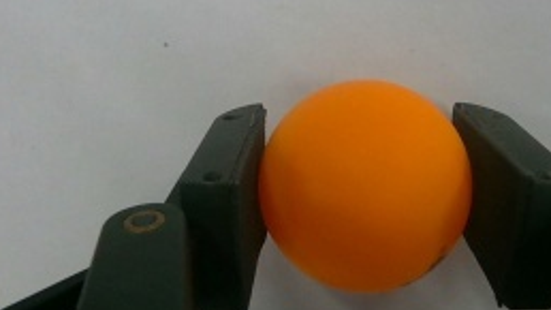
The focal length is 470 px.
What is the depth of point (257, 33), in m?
0.114
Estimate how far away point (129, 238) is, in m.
0.068
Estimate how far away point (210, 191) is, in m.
0.074
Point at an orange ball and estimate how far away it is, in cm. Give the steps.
Position in the image: (366, 172)
Edges: (291, 259), (439, 111)
Size in pixels = sqrt((439 - 291)^2 + (259 - 111)^2) = 209 px
True size ≈ 4.0 cm
Depth = focal length * true size / size in pixels = 470 * 4.0 / 209 = 9.0 cm
